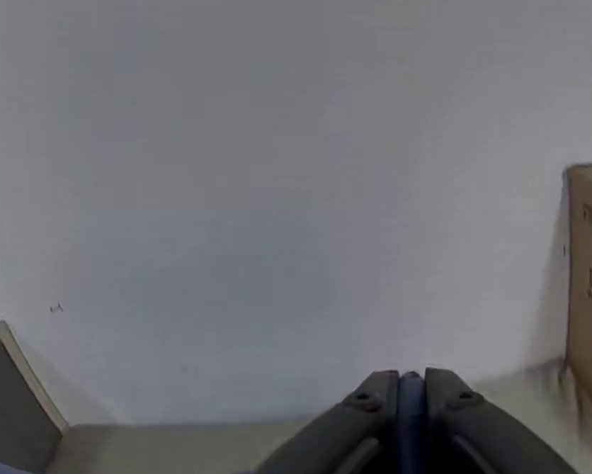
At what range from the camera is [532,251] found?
73.5 cm

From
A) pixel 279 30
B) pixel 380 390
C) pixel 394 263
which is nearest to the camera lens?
pixel 380 390

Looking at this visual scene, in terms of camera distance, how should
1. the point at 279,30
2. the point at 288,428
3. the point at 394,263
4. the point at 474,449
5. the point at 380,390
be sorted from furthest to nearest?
1. the point at 288,428
2. the point at 394,263
3. the point at 279,30
4. the point at 380,390
5. the point at 474,449

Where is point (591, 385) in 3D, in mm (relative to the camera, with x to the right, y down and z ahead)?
(620, 346, 675)

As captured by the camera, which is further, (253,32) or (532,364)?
(532,364)

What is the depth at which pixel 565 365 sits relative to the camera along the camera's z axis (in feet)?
2.602

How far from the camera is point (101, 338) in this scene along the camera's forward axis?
971 mm

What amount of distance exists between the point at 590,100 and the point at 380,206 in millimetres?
469

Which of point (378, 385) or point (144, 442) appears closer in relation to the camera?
point (378, 385)

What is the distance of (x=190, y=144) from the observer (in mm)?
753

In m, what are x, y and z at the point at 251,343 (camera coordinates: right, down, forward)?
(-0.107, 0.240, 0.903)

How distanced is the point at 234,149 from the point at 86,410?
95.2cm

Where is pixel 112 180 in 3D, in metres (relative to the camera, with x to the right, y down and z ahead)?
(-0.391, -0.110, 0.806)

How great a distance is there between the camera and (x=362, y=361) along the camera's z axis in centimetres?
88.4

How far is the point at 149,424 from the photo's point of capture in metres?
1.059

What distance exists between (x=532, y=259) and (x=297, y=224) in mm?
497

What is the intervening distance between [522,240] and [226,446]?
2.768 feet

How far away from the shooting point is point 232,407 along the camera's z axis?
0.990 metres

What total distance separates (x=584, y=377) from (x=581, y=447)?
189 millimetres

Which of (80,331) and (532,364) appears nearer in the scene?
(532,364)

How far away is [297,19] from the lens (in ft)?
2.081

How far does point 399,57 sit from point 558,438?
2.658 feet

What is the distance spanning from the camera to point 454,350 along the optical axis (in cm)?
84.8
